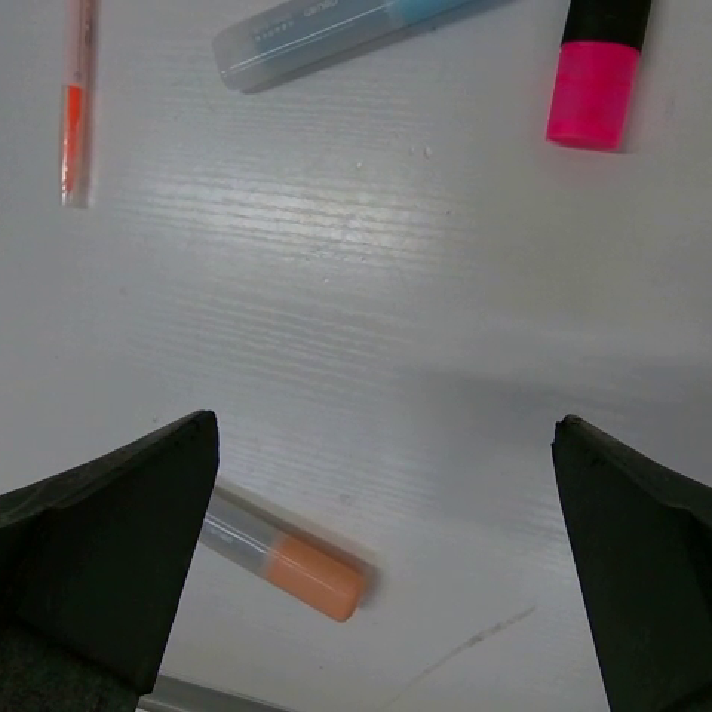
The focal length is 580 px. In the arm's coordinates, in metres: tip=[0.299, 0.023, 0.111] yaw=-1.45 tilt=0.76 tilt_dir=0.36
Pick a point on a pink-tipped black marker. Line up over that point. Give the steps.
Pink-tipped black marker: pixel (605, 30)
Going straight down, the gripper lands at: (445, 368)
Gap right in the image: about 0.057 m
Gap up in the image: about 0.121 m
Image right, in the arm's axes = (cos(yaw), sin(yaw)) = (cos(-1.45), sin(-1.45)) = (0.121, -0.993)
Image up, in the arm's axes = (-sin(yaw), cos(yaw)) = (0.993, 0.121)
Move = gap right * image right + gap up * image up = 0.057 * (0.121, -0.993) + 0.121 * (0.993, 0.121) = (0.127, -0.042) m
New position = tip + move = (0.299, 0.023) + (0.127, -0.042) = (0.426, -0.019) m
Length of the move = sqrt(0.127^2 + (-0.042)^2) = 0.134 m
Lined up already (within 0.02 m)? 0.134 >= 0.02, so no
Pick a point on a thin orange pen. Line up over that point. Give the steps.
Thin orange pen: pixel (74, 186)
Going straight down, the gripper lands at: (445, 368)
Gap right in the image: about -0.172 m
Gap up in the image: about 0.079 m
Image right, in the arm's axes = (cos(yaw), sin(yaw)) = (cos(-1.45), sin(-1.45)) = (0.121, -0.993)
Image up, in the arm's axes = (-sin(yaw), cos(yaw)) = (0.993, 0.121)
Move = gap right * image right + gap up * image up = -0.172 * (0.121, -0.993) + 0.079 * (0.993, 0.121) = (0.058, 0.180) m
New position = tip + move = (0.299, 0.023) + (0.058, 0.180) = (0.357, 0.203) m
Length of the move = sqrt(0.058^2 + 0.180^2) = 0.189 m
Lined up already (within 0.02 m)? 0.189 >= 0.02, so no
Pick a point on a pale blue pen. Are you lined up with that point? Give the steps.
Pale blue pen: pixel (298, 33)
Going straight down, the gripper lands at: (445, 368)
Gap right in the image: about -0.056 m
Gap up in the image: about 0.132 m
Image right, in the arm's axes = (cos(yaw), sin(yaw)) = (cos(-1.45), sin(-1.45)) = (0.121, -0.993)
Image up, in the arm's axes = (-sin(yaw), cos(yaw)) = (0.993, 0.121)
Move = gap right * image right + gap up * image up = -0.056 * (0.121, -0.993) + 0.132 * (0.993, 0.121) = (0.124, 0.072) m
New position = tip + move = (0.299, 0.023) + (0.124, 0.072) = (0.423, 0.095) m
Length of the move = sqrt(0.124^2 + 0.072^2) = 0.143 m
Lined up (within 0.02 m)? 0.143 >= 0.02, so no
